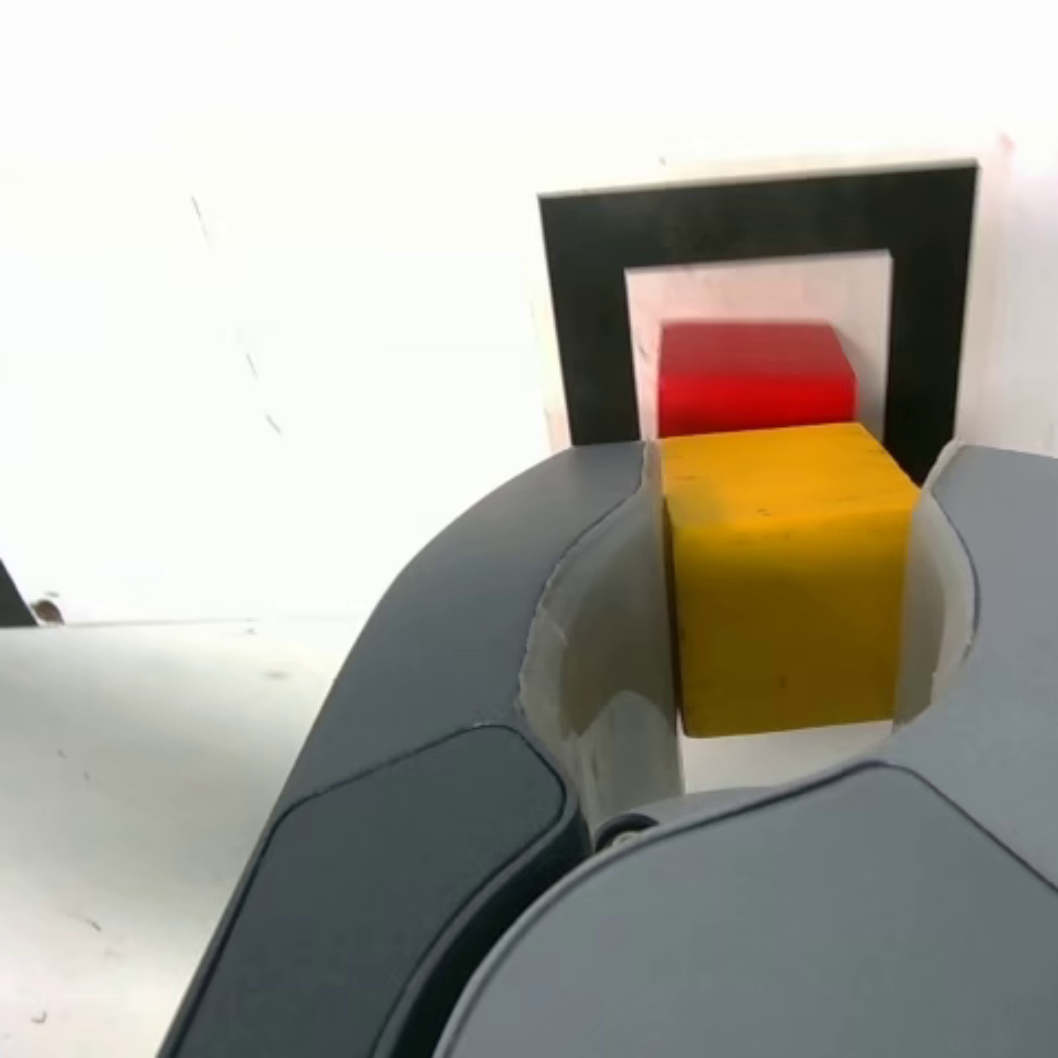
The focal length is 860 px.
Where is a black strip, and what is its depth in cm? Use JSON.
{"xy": [913, 214], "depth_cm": 19.1}
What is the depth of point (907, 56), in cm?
17.6
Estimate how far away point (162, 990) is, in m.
0.344
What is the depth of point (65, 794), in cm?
29.1
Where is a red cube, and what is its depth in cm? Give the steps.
Location: (726, 375)
Edge pixels: (657, 379), (854, 379)
Span in the image = 854 − 657 = 197 px
Actual span ≈ 3.9 cm
Depth = focal length × actual span ÷ span in the image = 860 × 3.9 ÷ 197 = 17.0 cm
